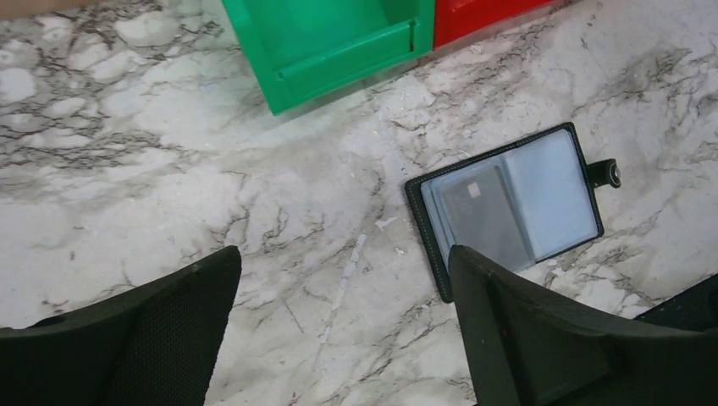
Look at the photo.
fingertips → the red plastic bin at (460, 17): 19.0 centimetres.
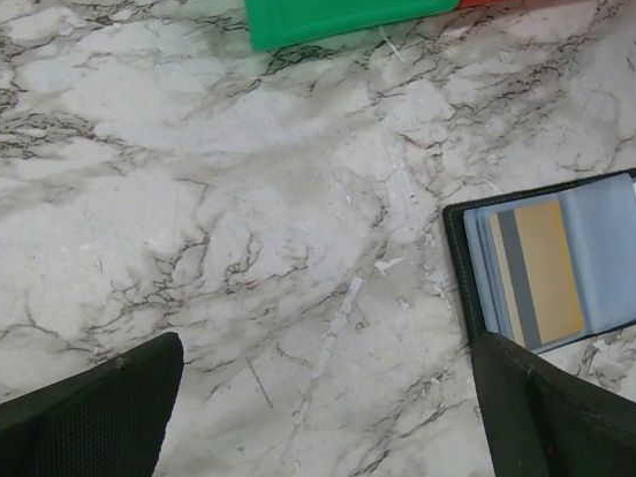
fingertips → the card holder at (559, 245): 22.1 centimetres.
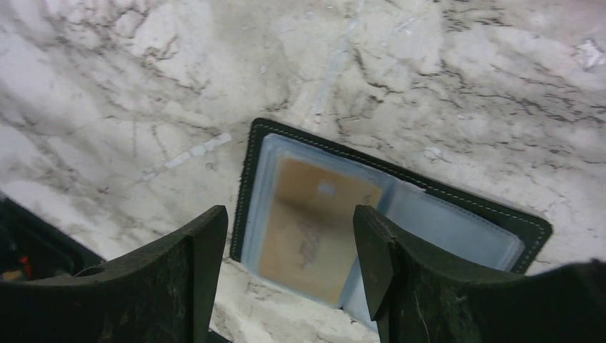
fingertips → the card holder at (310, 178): 2.4 centimetres.
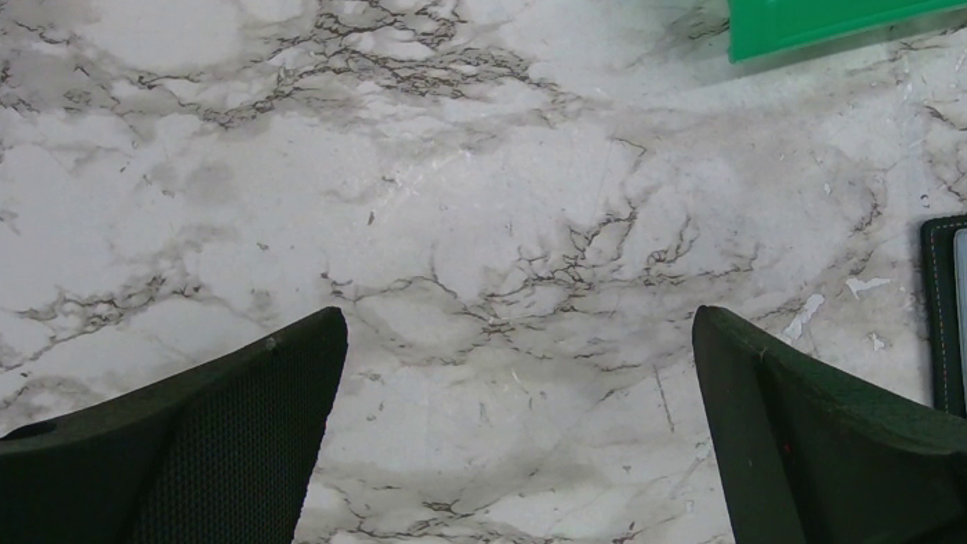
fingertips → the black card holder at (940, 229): 19.8 centimetres.
